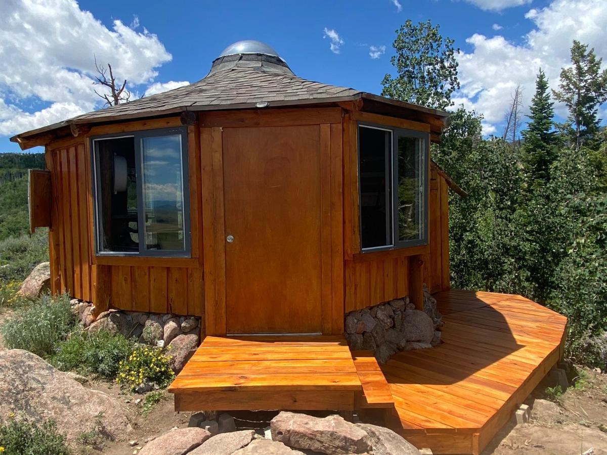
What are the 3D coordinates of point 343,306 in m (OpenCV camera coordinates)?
(0.40, 0.80, 4.02)

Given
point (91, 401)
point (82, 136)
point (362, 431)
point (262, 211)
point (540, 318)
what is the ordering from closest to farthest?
1. point (362, 431)
2. point (91, 401)
3. point (262, 211)
4. point (82, 136)
5. point (540, 318)

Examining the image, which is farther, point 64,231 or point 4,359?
point 64,231

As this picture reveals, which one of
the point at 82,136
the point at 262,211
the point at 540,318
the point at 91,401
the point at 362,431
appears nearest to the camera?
the point at 362,431

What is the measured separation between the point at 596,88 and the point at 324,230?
2938 cm

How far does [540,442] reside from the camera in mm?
3365

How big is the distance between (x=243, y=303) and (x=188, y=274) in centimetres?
70

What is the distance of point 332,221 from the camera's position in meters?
3.97

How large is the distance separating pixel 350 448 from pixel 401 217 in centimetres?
262

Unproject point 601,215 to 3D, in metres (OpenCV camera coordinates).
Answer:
(4.78, -0.19, 6.35)

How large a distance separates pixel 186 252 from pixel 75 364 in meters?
1.68

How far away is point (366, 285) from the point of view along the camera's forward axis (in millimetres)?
4328

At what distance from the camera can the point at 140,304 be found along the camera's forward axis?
4.57 m

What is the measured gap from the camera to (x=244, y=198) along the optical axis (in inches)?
159

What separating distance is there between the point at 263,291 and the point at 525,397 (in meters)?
2.74

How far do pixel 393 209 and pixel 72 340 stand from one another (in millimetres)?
3829

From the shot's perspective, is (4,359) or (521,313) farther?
(521,313)

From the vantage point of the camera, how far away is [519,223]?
8758 mm

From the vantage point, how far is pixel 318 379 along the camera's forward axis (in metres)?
3.00

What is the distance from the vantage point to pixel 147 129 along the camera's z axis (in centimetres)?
415

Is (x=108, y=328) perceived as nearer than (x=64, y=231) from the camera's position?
Yes

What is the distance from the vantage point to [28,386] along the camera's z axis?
309 cm

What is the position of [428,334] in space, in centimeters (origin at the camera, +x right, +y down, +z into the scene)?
(147, 126, 465)
